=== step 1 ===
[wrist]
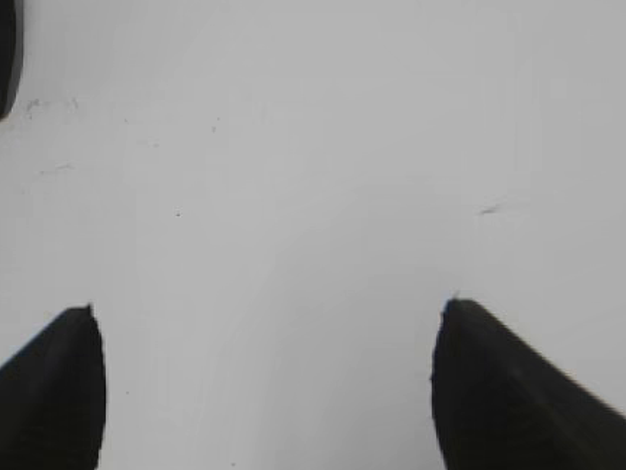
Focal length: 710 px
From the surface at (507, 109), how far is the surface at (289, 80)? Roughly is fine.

That's roughly 0.14 metres.

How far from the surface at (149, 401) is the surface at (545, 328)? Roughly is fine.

About 0.20 metres.

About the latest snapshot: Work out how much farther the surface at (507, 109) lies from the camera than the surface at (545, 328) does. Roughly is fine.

I'd say 0.08 metres.

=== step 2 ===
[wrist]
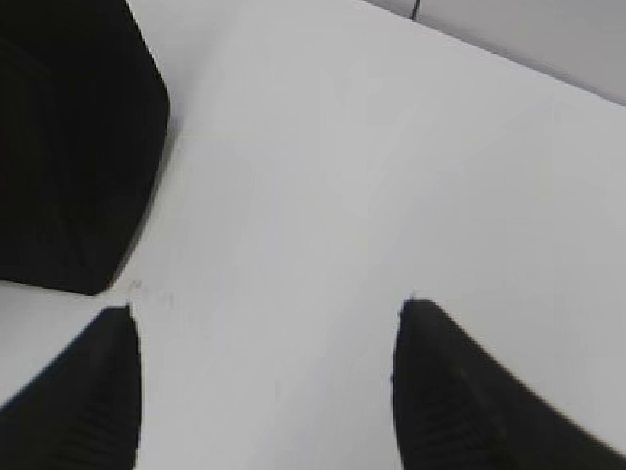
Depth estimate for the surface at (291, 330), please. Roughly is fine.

Somewhere near 0.48 metres.

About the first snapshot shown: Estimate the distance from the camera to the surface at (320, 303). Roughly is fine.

It's roughly 0.38 metres from the lens.

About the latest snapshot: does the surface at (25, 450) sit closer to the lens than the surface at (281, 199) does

yes

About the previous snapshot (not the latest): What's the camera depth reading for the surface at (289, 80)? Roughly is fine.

Maybe 0.46 metres.

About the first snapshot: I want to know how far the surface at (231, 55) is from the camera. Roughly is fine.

Looks like 0.47 metres.

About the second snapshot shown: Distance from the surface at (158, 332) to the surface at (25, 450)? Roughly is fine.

0.40 metres or so.

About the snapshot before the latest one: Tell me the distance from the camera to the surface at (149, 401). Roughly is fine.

The surface at (149, 401) sits about 0.35 metres away.

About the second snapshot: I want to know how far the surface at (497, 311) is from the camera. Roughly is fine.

About 0.50 metres.

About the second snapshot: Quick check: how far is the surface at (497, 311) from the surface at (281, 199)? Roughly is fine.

0.17 metres

